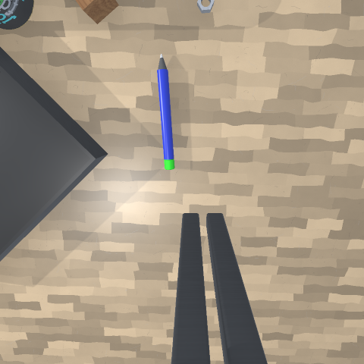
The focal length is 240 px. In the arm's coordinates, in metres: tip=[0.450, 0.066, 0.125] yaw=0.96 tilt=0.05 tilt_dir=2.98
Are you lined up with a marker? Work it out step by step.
Marker: at (165, 114)
Spot straight below the gripper: (199, 165)
Offset right in the picture ≈ -0.040 m
Offset up in the picture ≈ 0.065 m
Picture right, in the arm's axes = (cos(yaw), sin(yaw)) = (cos(0.96), sin(0.96)) = (0.574, 0.819)
Picture up, in the arm's axes = (-sin(yaw), cos(yaw)) = (-0.819, 0.574)
Move = offset right × picture right + offset up × picture up = -0.040 × (0.574, 0.819) + 0.065 × (-0.819, 0.574) = (-0.076, 0.005) m
New position = tip + move = (0.450, 0.066) + (-0.076, 0.005) = (0.374, 0.071) m
Distance to move = √((-0.076)² + 0.005²) = 0.076 m
Lined up (within 0.02 m)? 0.076 ≥ 0.02, so no
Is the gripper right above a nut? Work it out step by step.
Nut: at (205, 8)
Spot straight below the gripper: (199, 165)
Offset right in the picture ≈ 0.006 m
Offset up in the picture ≈ 0.175 m
Picture right, in the arm's axes = (cos(yaw), sin(yaw)) = (cos(0.96), sin(0.96)) = (0.574, 0.819)
Picture up, in the arm's axes = (-sin(yaw), cos(yaw)) = (-0.819, 0.574)
Move = offset right × picture right + offset up × picture up = 0.006 × (0.574, 0.819) + 0.175 × (-0.819, 0.574) = (-0.140, 0.105) m
New position = tip + move = (0.450, 0.066) + (-0.140, 0.105) = (0.310, 0.171) m
Distance to move = √((-0.140)² + 0.105²) = 0.175 m
Lined up (within 0.02 m)? 0.175 ≥ 0.02, so no
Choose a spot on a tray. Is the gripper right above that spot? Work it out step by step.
Tray: at (4, 154)
Spot straight below the gripper: (199, 165)
Offset right in the picture ≈ -0.251 m
Offset up in the picture ≈ 0.016 m
Picture right, in the arm's axes = (cos(yaw), sin(yaw)) = (cos(0.96), sin(0.96)) = (0.574, 0.819)
Picture up, in the arm's axes = (-sin(yaw), cos(yaw)) = (-0.819, 0.574)
Move = offset right × picture right + offset up × picture up = -0.251 × (0.574, 0.819) + 0.016 × (-0.819, 0.574) = (-0.157, -0.196) m
New position = tip + move = (0.450, 0.066) + (-0.157, -0.196) = (0.293, -0.130) m
Distance to move = √((-0.157)² + (-0.196)²) = 0.251 m
Lined up (within 0.02 m)? 0.251 ≥ 0.02, so no
